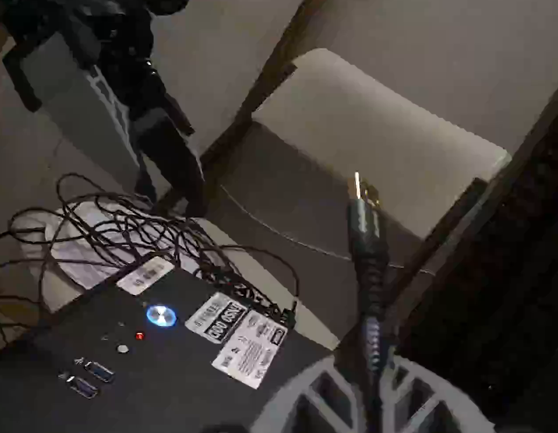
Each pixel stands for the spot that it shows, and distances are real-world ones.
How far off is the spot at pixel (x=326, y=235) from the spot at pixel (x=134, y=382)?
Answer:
about 94.4 centimeters
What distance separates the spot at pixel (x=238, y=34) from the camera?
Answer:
about 94.1 centimeters
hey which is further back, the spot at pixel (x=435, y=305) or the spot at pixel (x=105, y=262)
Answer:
the spot at pixel (x=435, y=305)
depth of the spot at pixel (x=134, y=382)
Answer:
about 22.0 centimeters
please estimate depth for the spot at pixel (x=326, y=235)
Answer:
about 114.4 centimeters
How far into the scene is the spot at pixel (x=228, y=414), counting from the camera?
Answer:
about 22.5 centimeters
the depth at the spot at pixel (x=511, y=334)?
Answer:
about 94.4 centimeters
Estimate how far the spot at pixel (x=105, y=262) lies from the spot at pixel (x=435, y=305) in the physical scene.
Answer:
about 75.1 centimeters
